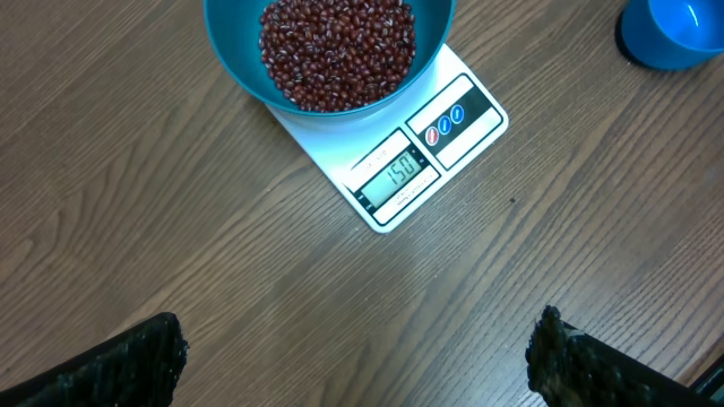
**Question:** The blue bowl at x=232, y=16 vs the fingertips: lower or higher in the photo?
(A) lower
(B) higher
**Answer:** (B) higher

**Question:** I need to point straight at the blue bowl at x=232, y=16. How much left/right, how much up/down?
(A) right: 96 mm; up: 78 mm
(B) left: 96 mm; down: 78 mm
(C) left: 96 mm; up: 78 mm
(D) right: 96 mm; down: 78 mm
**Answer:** (C) left: 96 mm; up: 78 mm

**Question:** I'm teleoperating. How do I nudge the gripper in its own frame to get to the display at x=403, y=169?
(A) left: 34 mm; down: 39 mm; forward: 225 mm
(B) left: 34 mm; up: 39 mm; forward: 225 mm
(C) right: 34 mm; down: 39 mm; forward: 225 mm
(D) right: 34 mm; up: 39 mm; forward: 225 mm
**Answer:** (C) right: 34 mm; down: 39 mm; forward: 225 mm

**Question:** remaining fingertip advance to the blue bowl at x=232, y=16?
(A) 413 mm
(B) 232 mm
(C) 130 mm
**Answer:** (B) 232 mm

